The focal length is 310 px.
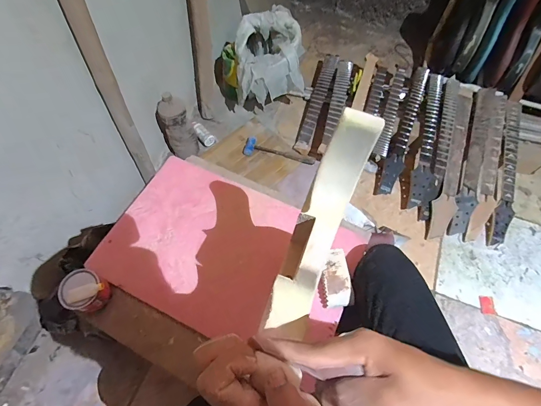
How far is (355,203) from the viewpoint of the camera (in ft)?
3.997

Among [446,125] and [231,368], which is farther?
[446,125]

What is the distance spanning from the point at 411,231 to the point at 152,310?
0.929 meters

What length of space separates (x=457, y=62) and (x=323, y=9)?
2.628ft

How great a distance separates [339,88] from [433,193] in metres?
0.596

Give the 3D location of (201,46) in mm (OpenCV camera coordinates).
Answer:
(-256, -577, 1136)

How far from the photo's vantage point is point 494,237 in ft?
3.617

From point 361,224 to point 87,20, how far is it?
1.010 m

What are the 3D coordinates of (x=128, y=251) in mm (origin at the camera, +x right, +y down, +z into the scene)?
(-313, 106, 680)

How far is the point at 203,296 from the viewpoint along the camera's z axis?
0.641 meters

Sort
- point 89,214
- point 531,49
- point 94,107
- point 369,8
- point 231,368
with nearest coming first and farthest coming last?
point 231,368
point 94,107
point 89,214
point 531,49
point 369,8

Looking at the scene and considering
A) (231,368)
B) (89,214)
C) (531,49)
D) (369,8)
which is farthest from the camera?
(369,8)

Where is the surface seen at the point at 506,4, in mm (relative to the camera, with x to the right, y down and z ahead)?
(876, -736, 1140)

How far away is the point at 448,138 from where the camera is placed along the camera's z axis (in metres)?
1.221

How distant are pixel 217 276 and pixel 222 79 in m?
1.030

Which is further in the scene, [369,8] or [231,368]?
[369,8]

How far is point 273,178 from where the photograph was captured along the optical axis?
4.260 feet

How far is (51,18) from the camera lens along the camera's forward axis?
706 mm

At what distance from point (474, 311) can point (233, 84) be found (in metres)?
1.216

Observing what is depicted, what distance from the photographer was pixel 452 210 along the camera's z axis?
1.121m

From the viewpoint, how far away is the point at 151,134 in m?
1.158

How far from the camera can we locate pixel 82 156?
894 millimetres
